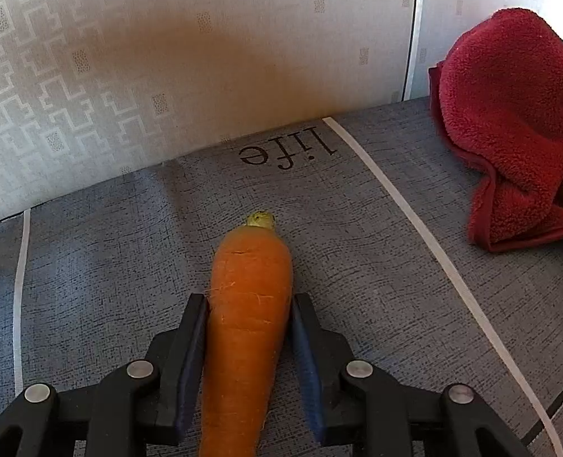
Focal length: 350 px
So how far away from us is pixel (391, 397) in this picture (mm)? Around 71 mm
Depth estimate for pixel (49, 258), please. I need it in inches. Around 5.9 in
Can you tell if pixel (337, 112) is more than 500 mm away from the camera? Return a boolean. False
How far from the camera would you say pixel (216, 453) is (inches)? Around 3.4 in
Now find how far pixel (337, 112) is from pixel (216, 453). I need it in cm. Around 19.9 cm
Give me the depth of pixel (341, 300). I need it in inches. Around 5.2 in
